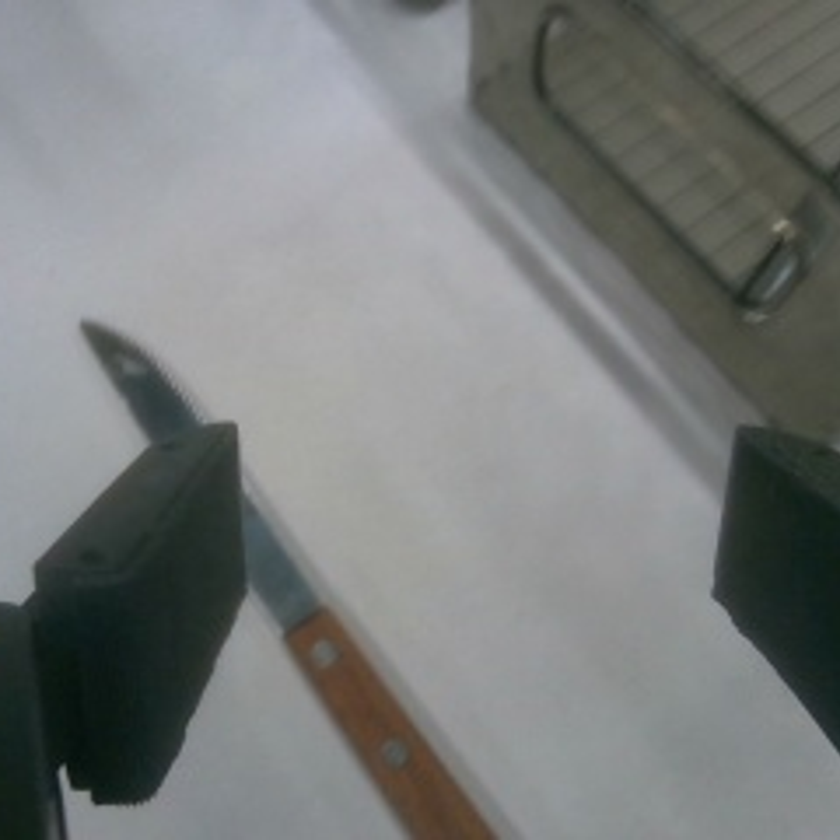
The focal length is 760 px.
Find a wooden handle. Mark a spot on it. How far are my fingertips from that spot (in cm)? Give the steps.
Where the fingertips would meet: pixel (471, 478), depth ≈ 11.2 cm
Wooden handle: pixel (425, 796), depth ≈ 17.6 cm
Ahead = object depth - fingertip depth = 17.6 - 11.2 = 6.4 cm
Right of the fingertips ≈ -0.5 cm
Down from the fingertips ≈ 7.9 cm
Straight-line distance = √(ahead² + right² + down²) = √(6.4² + (-0.5)² + 7.9²) = 10.2 cm
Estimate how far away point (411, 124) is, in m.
0.236
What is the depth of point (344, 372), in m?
0.211
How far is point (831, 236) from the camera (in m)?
0.141
